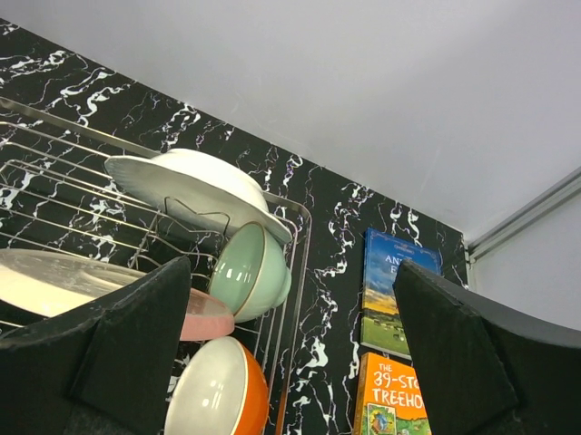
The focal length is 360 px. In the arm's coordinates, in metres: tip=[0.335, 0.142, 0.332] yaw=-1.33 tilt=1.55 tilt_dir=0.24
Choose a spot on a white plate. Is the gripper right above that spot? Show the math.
White plate: pixel (146, 178)
Where the gripper would land: (206, 399)
Offset right in the picture ≈ -0.103 m
Offset up in the picture ≈ 0.196 m
Picture right, in the arm's axes = (cos(yaw), sin(yaw)) = (cos(-1.33), sin(-1.33)) = (0.238, -0.971)
Picture up, in the arm's axes = (-sin(yaw), cos(yaw)) = (0.971, 0.238)
Move = offset right × picture right + offset up × picture up = -0.103 × (0.238, -0.971) + 0.196 × (0.971, 0.238) = (0.166, 0.147) m
Target = tip + move = (0.335, 0.142) + (0.166, 0.147) = (0.501, 0.289) m
Length of the move = √(0.166² + 0.147²) = 0.222 m
Lined up (within 0.02 m)? 0.222 ≥ 0.02, so no
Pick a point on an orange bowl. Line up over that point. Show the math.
Orange bowl: pixel (221, 394)
Where the gripper would land: (206, 399)
Offset right in the picture ≈ 0.012 m
Offset up in the picture ≈ 0.003 m
Picture right, in the arm's axes = (cos(yaw), sin(yaw)) = (cos(-1.33), sin(-1.33)) = (0.238, -0.971)
Picture up, in the arm's axes = (-sin(yaw), cos(yaw)) = (0.971, 0.238)
Move = offset right × picture right + offset up × picture up = 0.012 × (0.238, -0.971) + 0.003 × (0.971, 0.238) = (0.006, -0.011) m
Target = tip + move = (0.335, 0.142) + (0.006, -0.011) = (0.341, 0.131) m
Length of the move = √(0.006² + (-0.011)²) = 0.013 m
Lined up already (within 0.02 m)? 0.013 < 0.02, so yes
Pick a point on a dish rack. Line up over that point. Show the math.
Dish rack: pixel (61, 204)
Where the gripper would land: (206, 399)
Offset right in the picture ≈ -0.217 m
Offset up in the picture ≈ 0.229 m
Picture right, in the arm's axes = (cos(yaw), sin(yaw)) = (cos(-1.33), sin(-1.33)) = (0.238, -0.971)
Picture up, in the arm's axes = (-sin(yaw), cos(yaw)) = (0.971, 0.238)
Move = offset right × picture right + offset up × picture up = -0.217 × (0.238, -0.971) + 0.229 × (0.971, 0.238) = (0.171, 0.265) m
Target = tip + move = (0.335, 0.142) + (0.171, 0.265) = (0.506, 0.407) m
Length of the move = √(0.171² + 0.265²) = 0.315 m
Lined up already (within 0.02 m)? 0.315 ≥ 0.02, so no
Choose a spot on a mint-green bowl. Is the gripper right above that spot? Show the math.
Mint-green bowl: pixel (242, 275)
Where the gripper would land: (206, 399)
Offset right in the picture ≈ 0.022 m
Offset up in the picture ≈ 0.134 m
Picture right, in the arm's axes = (cos(yaw), sin(yaw)) = (cos(-1.33), sin(-1.33)) = (0.238, -0.971)
Picture up, in the arm's axes = (-sin(yaw), cos(yaw)) = (0.971, 0.238)
Move = offset right × picture right + offset up × picture up = 0.022 × (0.238, -0.971) + 0.134 × (0.971, 0.238) = (0.135, 0.011) m
Target = tip + move = (0.335, 0.142) + (0.135, 0.011) = (0.470, 0.153) m
Length of the move = √(0.135² + 0.011²) = 0.135 m
Lined up (within 0.02 m)? 0.135 ≥ 0.02, so no
